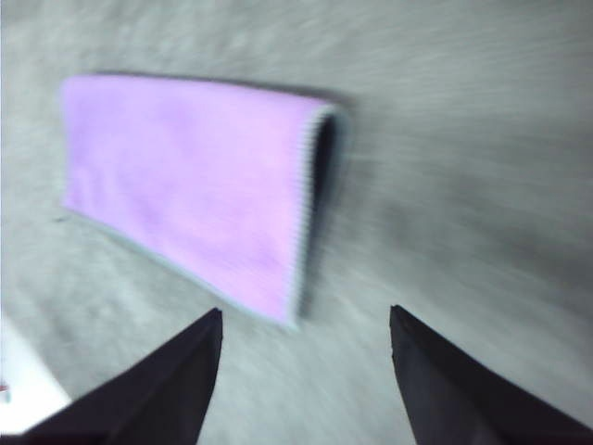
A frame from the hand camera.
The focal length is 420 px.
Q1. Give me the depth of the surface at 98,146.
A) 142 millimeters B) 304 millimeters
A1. B) 304 millimeters

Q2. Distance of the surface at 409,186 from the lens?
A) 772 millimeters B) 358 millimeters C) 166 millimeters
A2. C) 166 millimeters

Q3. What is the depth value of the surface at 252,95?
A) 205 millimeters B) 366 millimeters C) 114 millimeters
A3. A) 205 millimeters

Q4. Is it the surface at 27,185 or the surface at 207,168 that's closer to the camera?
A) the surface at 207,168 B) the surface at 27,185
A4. A) the surface at 207,168

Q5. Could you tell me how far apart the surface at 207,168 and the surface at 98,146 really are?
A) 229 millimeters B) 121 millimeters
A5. B) 121 millimeters

